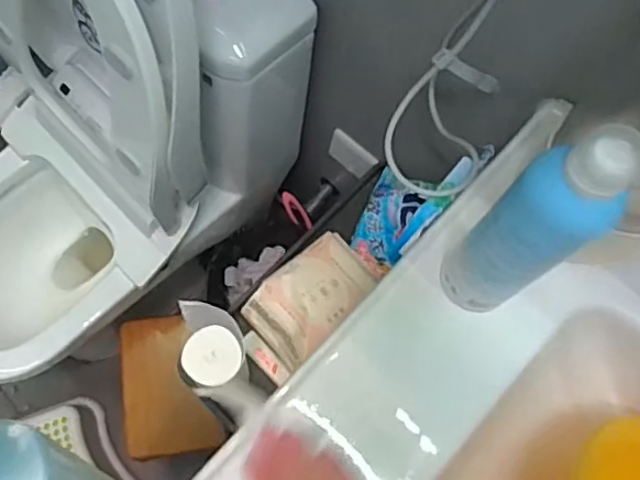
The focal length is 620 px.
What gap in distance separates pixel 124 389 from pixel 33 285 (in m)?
0.272

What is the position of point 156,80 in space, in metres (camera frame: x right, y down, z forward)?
(-0.173, -0.168, 0.626)

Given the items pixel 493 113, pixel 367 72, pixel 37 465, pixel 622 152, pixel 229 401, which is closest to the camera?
pixel 37 465

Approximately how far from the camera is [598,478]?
2.272 ft

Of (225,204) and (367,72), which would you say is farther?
(225,204)

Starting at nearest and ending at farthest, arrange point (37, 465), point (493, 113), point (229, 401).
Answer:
point (37, 465) < point (229, 401) < point (493, 113)

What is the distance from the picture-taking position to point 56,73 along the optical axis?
945mm

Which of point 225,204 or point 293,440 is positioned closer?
point 293,440

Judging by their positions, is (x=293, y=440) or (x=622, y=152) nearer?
(x=622, y=152)

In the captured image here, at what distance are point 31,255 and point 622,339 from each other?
94.0cm

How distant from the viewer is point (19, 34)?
772 mm

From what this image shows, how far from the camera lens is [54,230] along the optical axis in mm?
1112

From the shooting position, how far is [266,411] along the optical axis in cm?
51.9

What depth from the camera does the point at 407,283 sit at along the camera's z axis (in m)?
0.570

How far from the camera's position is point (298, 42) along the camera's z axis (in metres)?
0.784

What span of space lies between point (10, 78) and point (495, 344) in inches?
34.69

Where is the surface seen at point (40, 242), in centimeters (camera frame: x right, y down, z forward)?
(-52.9, 0.7, 110.2)

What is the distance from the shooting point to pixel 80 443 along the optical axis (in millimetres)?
1132

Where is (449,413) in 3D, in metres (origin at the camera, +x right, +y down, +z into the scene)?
(0.101, 0.141, 0.548)

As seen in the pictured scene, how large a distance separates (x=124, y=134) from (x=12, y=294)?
56.3cm

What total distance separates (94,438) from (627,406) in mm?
907

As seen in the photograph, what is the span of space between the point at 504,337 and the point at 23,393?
1099mm

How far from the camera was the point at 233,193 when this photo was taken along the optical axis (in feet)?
3.282
